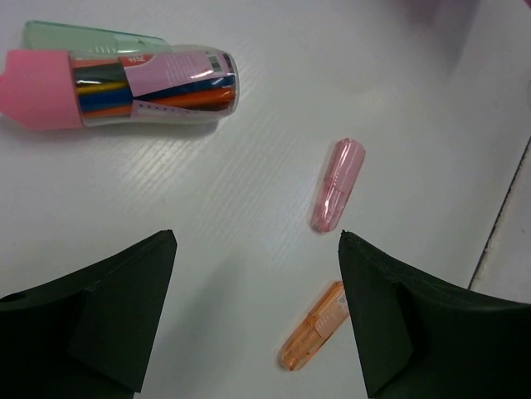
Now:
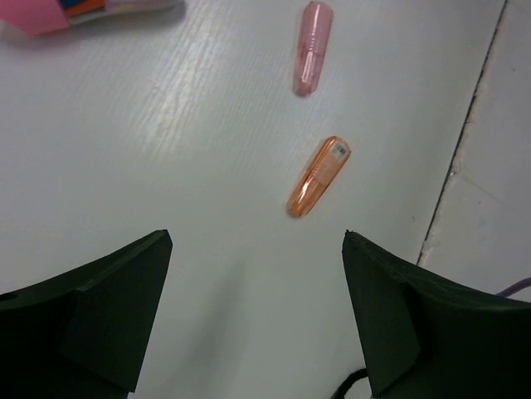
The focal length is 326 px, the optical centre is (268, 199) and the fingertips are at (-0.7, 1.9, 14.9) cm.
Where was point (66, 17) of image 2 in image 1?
[82, 120]
